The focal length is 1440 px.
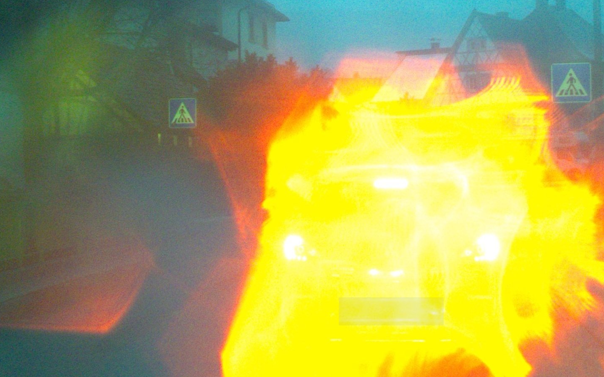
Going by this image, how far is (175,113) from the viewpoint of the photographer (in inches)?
1445

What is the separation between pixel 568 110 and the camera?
89.0 feet

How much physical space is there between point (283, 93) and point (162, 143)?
3.31 metres

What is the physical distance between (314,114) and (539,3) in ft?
61.3

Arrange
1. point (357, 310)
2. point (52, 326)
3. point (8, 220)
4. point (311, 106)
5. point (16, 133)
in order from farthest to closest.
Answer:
point (311, 106)
point (16, 133)
point (8, 220)
point (52, 326)
point (357, 310)

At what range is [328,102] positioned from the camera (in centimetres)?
4590

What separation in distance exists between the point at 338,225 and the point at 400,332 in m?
0.81

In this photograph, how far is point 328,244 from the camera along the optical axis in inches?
374

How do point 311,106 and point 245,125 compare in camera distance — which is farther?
point 311,106

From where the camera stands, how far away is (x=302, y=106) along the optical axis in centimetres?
4502

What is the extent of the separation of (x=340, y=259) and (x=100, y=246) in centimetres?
1361

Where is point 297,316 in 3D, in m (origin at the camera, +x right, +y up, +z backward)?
(-0.03, -0.83, -9.40)

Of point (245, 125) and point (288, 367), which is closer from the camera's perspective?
point (288, 367)

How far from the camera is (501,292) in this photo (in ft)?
30.7

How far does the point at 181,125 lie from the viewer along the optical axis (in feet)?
120

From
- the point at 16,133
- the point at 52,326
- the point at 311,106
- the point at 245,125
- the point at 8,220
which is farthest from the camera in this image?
the point at 311,106

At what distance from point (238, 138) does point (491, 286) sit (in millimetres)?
34684

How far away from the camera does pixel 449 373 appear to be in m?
9.28

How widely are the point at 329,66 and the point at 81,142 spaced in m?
9.05

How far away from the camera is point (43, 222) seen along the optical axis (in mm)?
19658

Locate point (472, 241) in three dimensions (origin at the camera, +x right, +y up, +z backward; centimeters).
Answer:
(113, -35, -946)

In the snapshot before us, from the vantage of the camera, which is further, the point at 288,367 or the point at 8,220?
the point at 8,220

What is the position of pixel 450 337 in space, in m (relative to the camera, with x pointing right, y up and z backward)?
(0.96, -0.96, -9.29)
